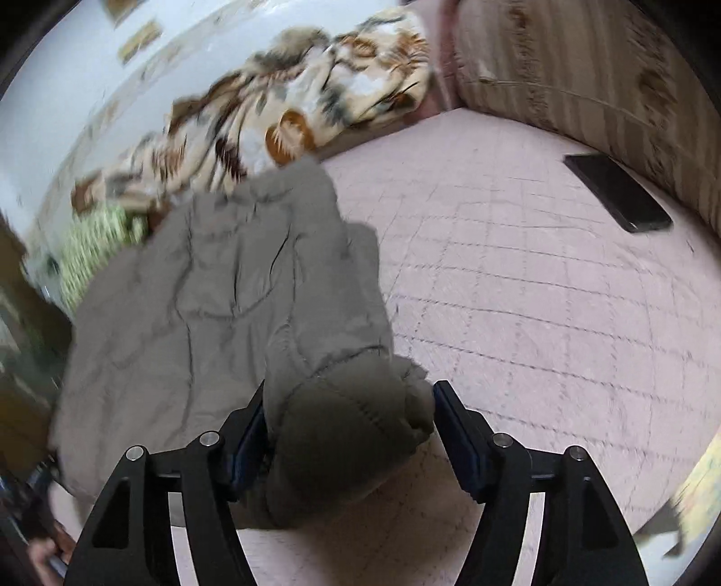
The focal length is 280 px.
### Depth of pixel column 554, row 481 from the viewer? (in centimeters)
It's about 5.4 cm away.

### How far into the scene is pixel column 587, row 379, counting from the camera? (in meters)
Roughly 0.116 m from the viewpoint.

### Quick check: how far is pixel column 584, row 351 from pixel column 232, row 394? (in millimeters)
Roughly 202 mm in a straight line.

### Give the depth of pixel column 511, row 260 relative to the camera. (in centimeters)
It's 19.1 cm away.

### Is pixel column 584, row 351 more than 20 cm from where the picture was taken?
No

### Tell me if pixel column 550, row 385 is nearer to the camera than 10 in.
Yes

